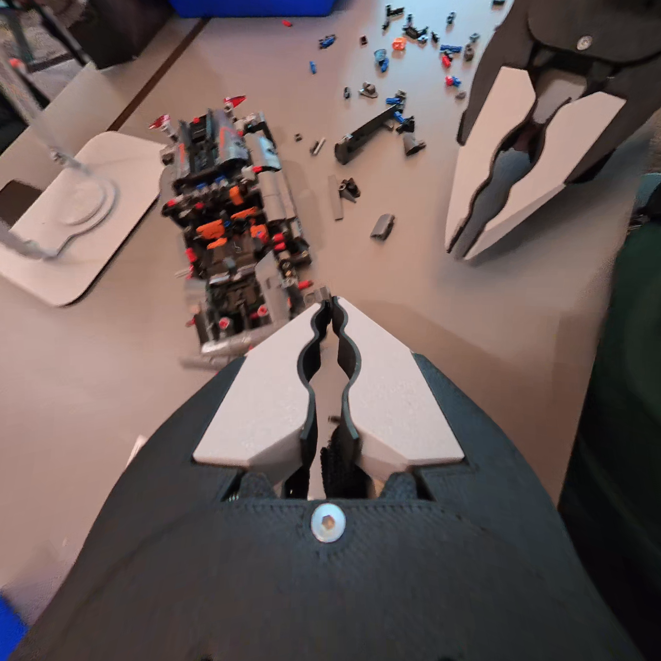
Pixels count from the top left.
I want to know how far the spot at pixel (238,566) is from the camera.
Its depth is about 4.4 cm.

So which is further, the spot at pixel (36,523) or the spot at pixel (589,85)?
I'd go with the spot at pixel (36,523).

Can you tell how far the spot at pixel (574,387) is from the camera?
Around 18.9 cm.

